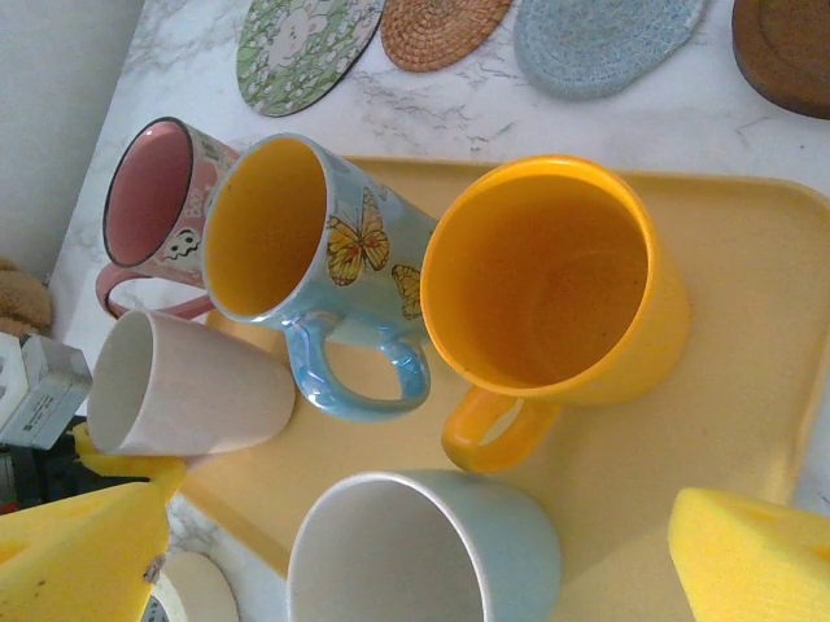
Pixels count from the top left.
Query: So, is the yellow tray at (724, 426) currently right of my fingers? (yes/no)
Result: Yes
Query: Which object is more distant from the gripper's fingertips, the pink mug at (169, 171) or the butterfly mug at (332, 230)?
Result: The pink mug
Query: which way from the yellow mug at (554, 303) is the gripper in the image, left or right?
Result: Left
